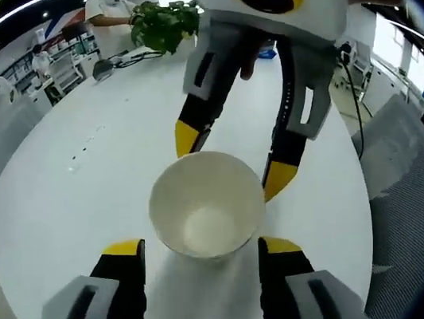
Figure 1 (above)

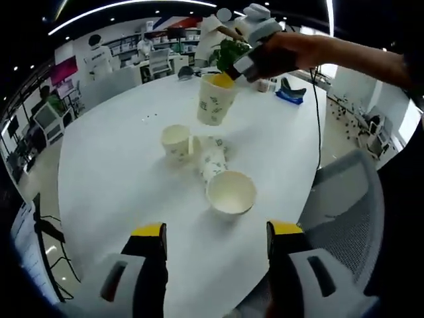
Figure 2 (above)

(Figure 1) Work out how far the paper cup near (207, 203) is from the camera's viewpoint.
Approximately 135 mm.
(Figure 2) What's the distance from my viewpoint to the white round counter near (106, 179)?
Approximately 302 mm.
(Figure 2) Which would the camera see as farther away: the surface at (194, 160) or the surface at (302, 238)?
The surface at (194, 160).
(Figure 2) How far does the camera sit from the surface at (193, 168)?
Approximately 342 mm.
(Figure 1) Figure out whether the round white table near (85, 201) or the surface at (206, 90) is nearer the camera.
The surface at (206, 90).
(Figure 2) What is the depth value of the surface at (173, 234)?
Approximately 232 mm.
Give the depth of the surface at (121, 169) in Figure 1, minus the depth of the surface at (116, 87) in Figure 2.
-470 mm.
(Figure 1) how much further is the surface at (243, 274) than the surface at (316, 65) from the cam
Approximately 84 mm.
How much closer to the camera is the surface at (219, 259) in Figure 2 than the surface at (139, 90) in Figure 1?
259 mm.
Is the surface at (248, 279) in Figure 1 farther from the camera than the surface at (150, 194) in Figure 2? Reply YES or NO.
NO.
